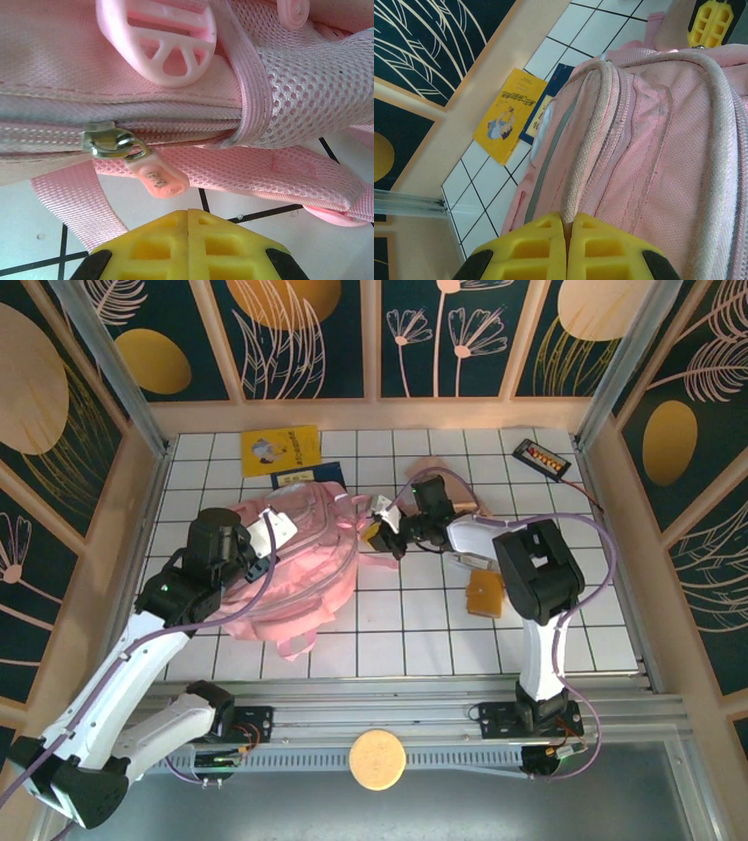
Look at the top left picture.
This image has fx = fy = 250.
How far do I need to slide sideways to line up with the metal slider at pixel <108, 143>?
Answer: 2.0 cm left
